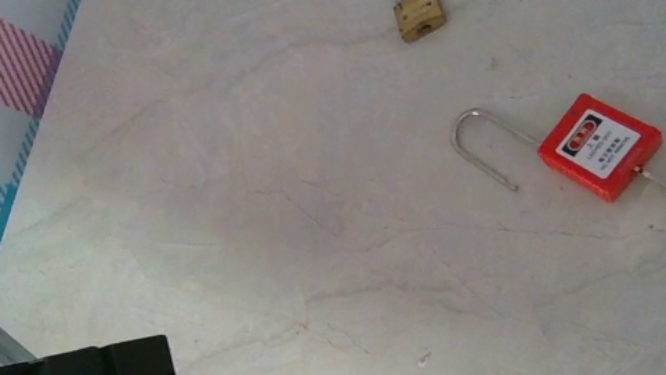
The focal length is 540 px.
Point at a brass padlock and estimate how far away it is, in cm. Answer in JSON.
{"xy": [417, 13], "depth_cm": 35.4}
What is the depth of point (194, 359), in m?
0.43
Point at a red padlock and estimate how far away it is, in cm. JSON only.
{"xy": [598, 147], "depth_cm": 27.6}
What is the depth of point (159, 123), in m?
0.50
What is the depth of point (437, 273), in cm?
33.4
